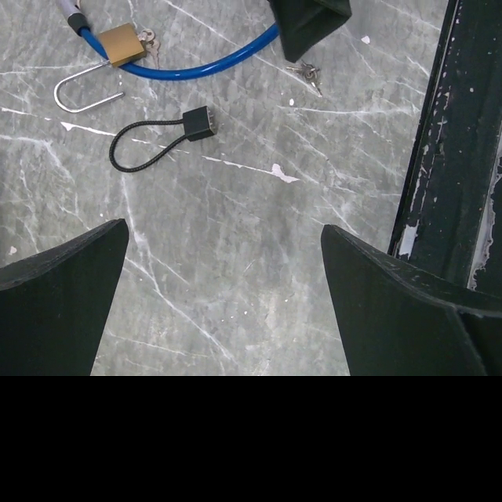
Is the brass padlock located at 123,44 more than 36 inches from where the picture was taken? nope
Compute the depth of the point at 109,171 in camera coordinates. 16.4 inches
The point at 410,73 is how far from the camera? 14.3 inches
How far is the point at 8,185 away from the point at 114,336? 10.1 inches
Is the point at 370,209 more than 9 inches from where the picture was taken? yep
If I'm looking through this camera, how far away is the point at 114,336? 14.8 inches
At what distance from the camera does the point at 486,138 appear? 13.2 inches
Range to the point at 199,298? 14.3 inches
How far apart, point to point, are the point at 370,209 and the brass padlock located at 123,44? 14.1 inches
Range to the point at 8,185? 17.5 inches
